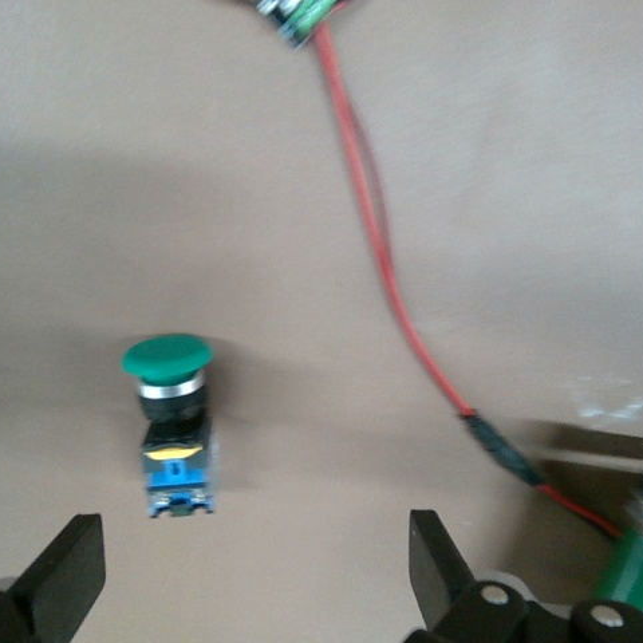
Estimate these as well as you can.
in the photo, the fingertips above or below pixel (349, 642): above
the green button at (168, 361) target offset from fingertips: left 42 mm / up 43 mm / forward 58 mm
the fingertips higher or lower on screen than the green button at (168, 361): lower
